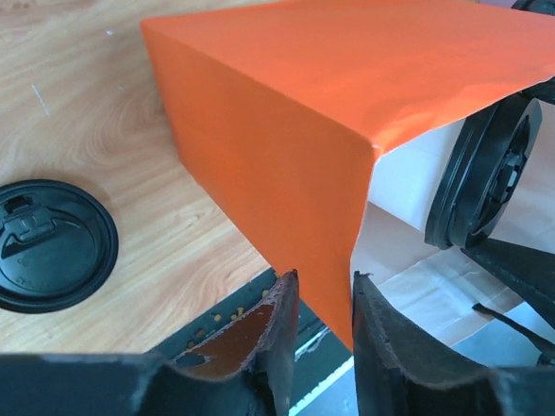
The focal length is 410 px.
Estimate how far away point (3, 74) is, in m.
0.277
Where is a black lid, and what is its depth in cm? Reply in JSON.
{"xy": [37, 238], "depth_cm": 28.2}
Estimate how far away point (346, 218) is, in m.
0.128
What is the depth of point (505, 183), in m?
0.198
